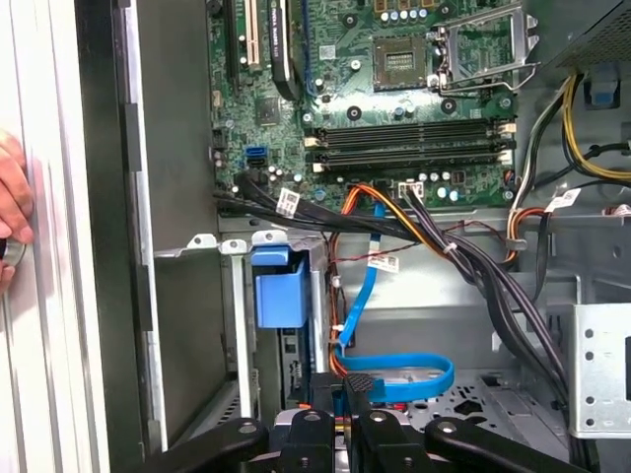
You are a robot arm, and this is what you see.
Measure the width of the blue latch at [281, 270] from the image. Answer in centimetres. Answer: 2.7cm
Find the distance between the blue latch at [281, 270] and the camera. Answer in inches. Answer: 7.7in
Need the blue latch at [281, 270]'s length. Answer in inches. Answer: 1.6in
